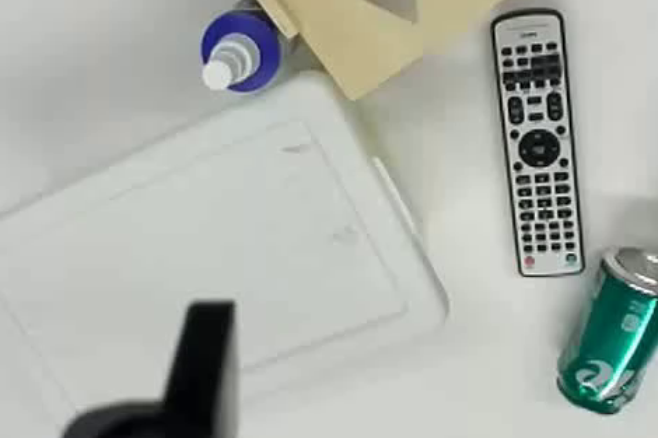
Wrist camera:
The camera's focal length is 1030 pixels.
**Question:** The green can: how wide, in cm?
**Answer:** 5.7 cm.

**Question:** So how long's the green can, in cm?
**Answer:** 12.8 cm.

**Question:** Tell me the distance from the viewpoint to the green can. [cm]
**Answer:** 75.7 cm.

